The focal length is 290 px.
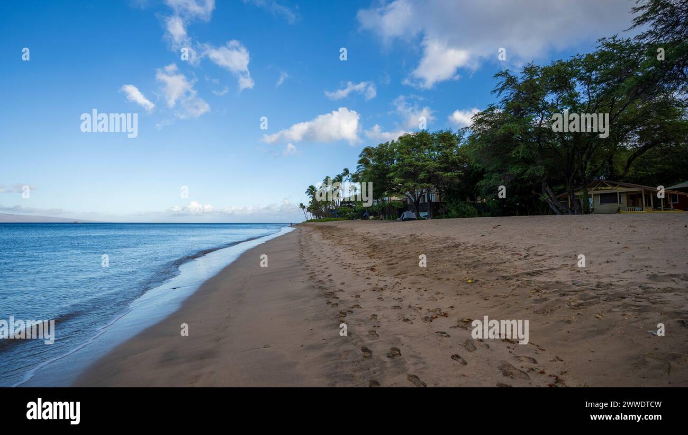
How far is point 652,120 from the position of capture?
1983 centimetres

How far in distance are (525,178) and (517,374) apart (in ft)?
75.1

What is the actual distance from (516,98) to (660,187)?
17.6 m

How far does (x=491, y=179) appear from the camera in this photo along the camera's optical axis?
79.5 feet

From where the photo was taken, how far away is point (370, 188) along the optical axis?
46.4 m

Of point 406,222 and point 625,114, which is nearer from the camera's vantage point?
point 625,114

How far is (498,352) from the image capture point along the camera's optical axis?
3.58 metres

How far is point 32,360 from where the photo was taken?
16.4 ft

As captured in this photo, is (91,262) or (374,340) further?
(91,262)

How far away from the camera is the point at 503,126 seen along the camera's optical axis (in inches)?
794

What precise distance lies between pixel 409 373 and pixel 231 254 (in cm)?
2007

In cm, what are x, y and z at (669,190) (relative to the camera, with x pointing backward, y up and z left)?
(-2919, 274, -3313)

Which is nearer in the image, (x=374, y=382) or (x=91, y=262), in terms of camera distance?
(x=374, y=382)

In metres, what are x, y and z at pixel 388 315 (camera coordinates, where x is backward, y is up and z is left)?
(-5.30, -1.81, -0.82)

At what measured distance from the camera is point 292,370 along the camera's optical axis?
11.8ft

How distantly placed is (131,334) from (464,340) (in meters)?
6.52

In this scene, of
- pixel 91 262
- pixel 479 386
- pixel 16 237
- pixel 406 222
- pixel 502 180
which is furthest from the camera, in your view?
pixel 16 237

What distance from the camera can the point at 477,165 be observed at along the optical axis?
81.5ft

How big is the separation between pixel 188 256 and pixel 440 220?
20.4m

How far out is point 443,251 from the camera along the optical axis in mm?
9977

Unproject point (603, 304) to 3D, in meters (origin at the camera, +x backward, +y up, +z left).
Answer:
(-4.33, -1.32, -3.91)

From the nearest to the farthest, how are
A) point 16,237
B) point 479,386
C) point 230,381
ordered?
point 479,386, point 230,381, point 16,237

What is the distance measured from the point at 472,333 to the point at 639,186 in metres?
36.0
